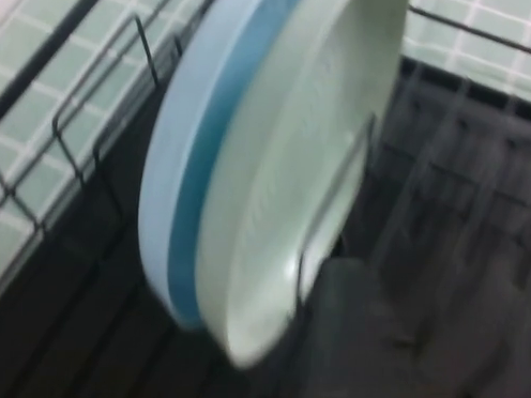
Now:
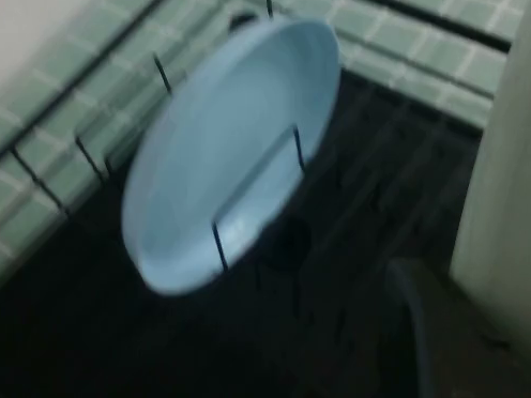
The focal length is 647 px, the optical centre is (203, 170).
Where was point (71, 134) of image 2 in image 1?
[35, 136]
